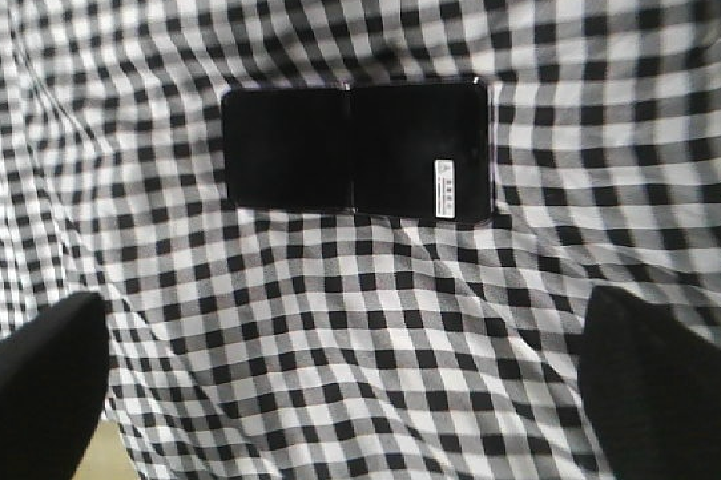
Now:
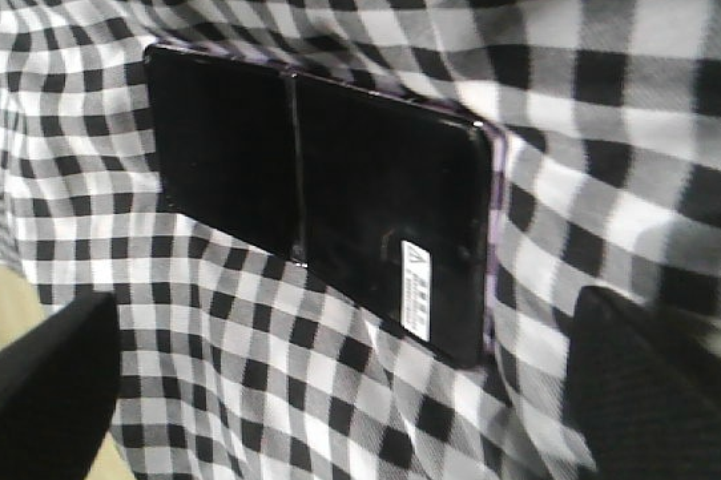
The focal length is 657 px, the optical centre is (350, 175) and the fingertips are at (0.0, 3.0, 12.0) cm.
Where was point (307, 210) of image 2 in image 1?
[356, 171]
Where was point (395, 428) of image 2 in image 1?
[441, 277]
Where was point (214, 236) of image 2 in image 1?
[273, 218]
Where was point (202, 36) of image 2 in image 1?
[281, 74]
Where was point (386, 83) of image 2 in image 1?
[416, 76]
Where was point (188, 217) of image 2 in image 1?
[251, 209]
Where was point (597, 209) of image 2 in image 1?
[547, 97]
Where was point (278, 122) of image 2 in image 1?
[335, 121]
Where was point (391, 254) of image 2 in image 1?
[426, 173]
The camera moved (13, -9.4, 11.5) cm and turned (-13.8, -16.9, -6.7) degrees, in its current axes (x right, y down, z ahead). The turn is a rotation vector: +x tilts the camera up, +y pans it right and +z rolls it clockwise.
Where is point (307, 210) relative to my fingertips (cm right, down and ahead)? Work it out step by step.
Match in image 1: (356, 171)
Lens distortion: small
With the camera's turn undone = (356, 171) rotated by (13.8, 16.9, 6.7) degrees = (571, 17)
Shift in x = 571 - 307 = 264 px
Pixels from centre = 571 - 350 = 221 px
Depth = (focal length * move right - pixels from centre * move ahead) / shift = (657 * 13 - 221 * 11.5) / 264 = (8541 - 2541.5) / 264 = 5999.5 / 264 = 22.7 cm
Right of the camera = (x - centre x) * depth / focal length = (307 - 350) * 22.7 / 657 = -1.5 cm
Down from the camera = (y - centre y) * depth / focal length = (210 - 175) * 22.7 / 657 = 1.2 cm
Offset = (right, down, depth) - fingertips = (-1.5, 1.2, 22.7) - (0.0, 3.0, 12.0) = (-1.5, -1.8, 10.7) cm
Between the fingers? no
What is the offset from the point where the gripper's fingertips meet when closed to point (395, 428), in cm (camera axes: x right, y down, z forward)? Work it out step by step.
Match in image 1: (441, 277)
Lens distortion: small
With the camera's turn undone = (441, 277) rotated by (13.8, 16.9, 6.7) degrees = (647, 142)
Shift in y = 142 - 428 = -286 px
Pixels from centre = 142 - 175 = -33 px
Depth = (focal length * move down - pixels from centre * move ahead) / shift = (657 * (-9.4) - (-33) * 11.5) / (-286) = (-6175.8 - (-379.5)) / (-286) = -5796.3 / (-286) = 20.3 cm
Right of the camera = (x - centre x) * depth / focal length = (395 - 350) * 20.3 / 657 = 1.4 cm
Down from the camera = (y - centre y) * depth / focal length = (428 - 175) * 20.3 / 657 = 7.8 cm
Offset = (right, down, depth) - fingertips = (1.4, 7.8, 20.3) - (0.0, 3.0, 12.0) = (1.4, 4.8, 8.3) cm
Between the fingers? no
